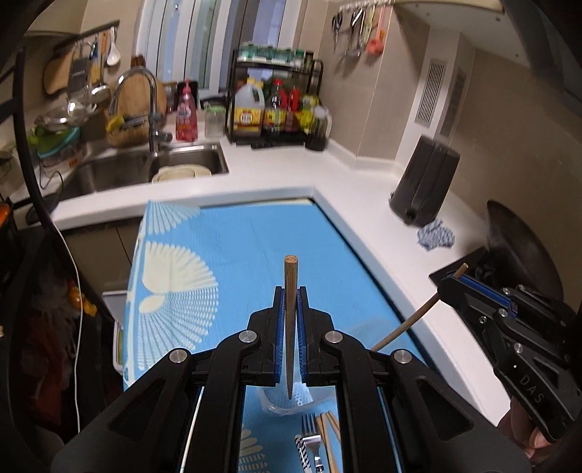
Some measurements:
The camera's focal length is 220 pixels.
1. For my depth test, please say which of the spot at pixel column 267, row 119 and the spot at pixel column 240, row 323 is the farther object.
The spot at pixel column 267, row 119
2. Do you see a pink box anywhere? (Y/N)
N
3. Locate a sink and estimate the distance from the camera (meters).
column 145, row 167, 0.680 m
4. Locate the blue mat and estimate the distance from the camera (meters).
column 254, row 247, 0.476 m
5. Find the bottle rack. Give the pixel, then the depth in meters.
column 276, row 64, 0.717 m
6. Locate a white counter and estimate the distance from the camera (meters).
column 363, row 189, 0.689 m
